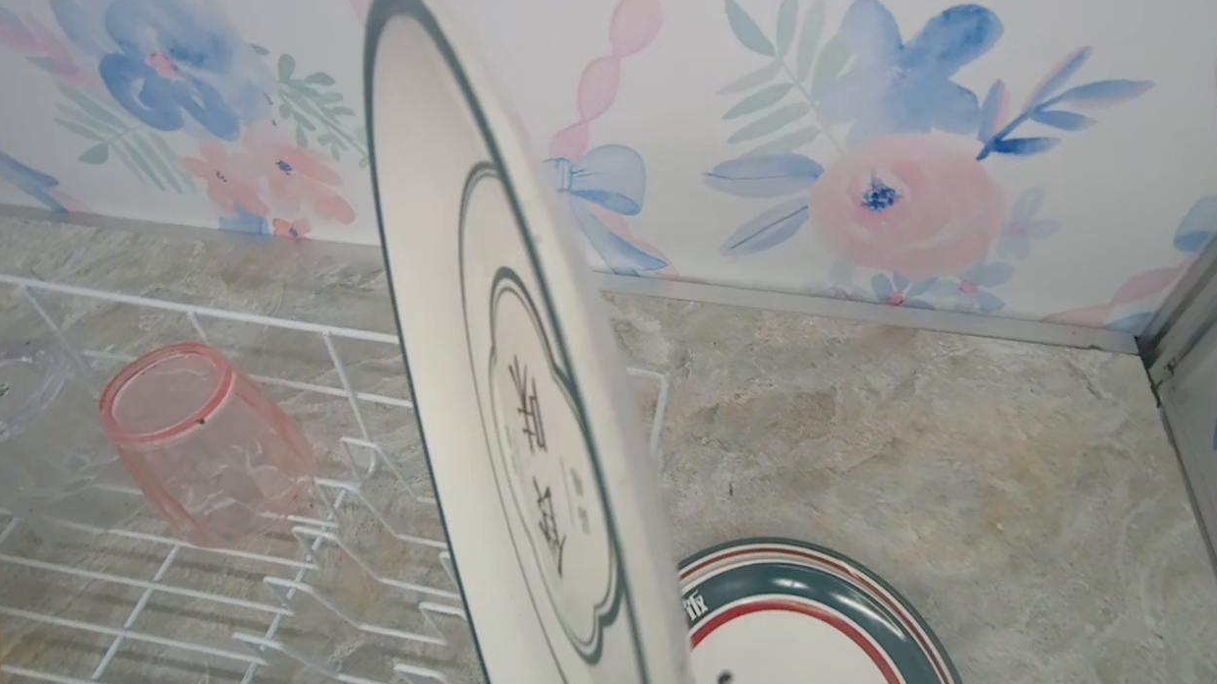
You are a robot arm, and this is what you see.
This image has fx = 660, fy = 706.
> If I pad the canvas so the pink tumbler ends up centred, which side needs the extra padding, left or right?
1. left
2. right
1. left
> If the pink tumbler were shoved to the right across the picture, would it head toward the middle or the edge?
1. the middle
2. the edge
1. the middle
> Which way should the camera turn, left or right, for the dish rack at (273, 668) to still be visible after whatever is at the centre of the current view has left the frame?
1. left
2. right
1. left
